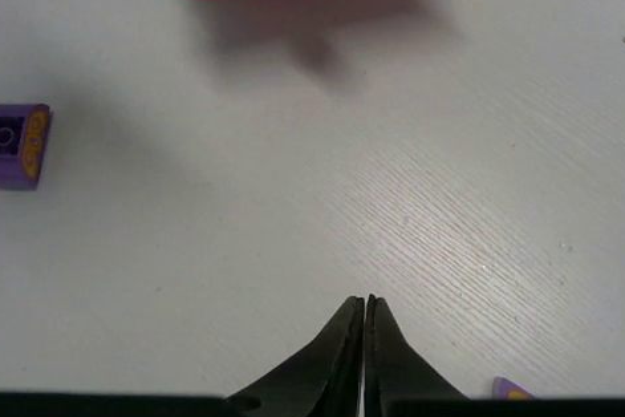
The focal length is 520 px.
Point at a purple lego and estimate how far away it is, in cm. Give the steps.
Position in the image: (13, 138)
Opposite edges: (3, 189), (21, 105)
Size in the image = sqrt((21 - 3)^2 + (189 - 105)^2) = 86 px
Actual size: about 6.1 cm
Depth = focal length * actual size / size in the image = 520 * 6.1 / 86 = 36.9 cm
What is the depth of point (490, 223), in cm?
34.3
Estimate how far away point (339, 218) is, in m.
0.35
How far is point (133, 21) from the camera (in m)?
0.40
